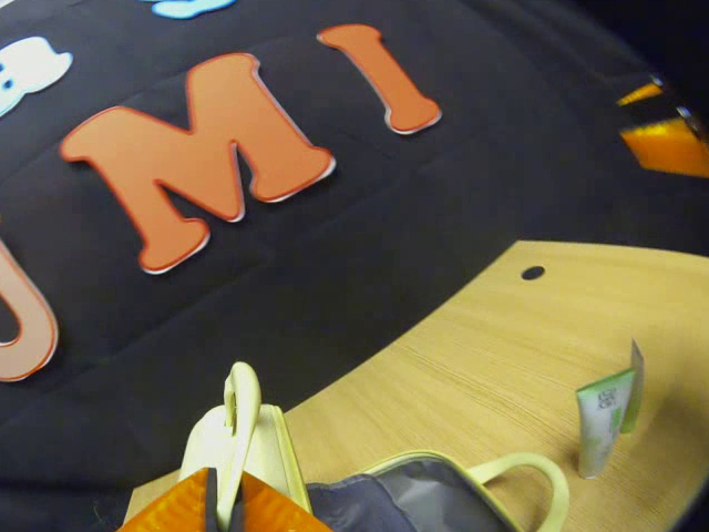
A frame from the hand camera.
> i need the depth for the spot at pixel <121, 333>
48.4 cm, roughly.
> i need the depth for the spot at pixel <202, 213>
52.4 cm, roughly.
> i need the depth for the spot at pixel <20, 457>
36.8 cm, roughly.
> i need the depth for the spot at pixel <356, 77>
62.8 cm, roughly.
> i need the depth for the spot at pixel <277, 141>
56.5 cm, roughly.
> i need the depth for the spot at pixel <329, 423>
55.4 cm, roughly.
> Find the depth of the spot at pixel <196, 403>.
About 55.5 cm from the camera.
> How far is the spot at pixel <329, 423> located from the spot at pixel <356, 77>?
Just about 73.7 cm.
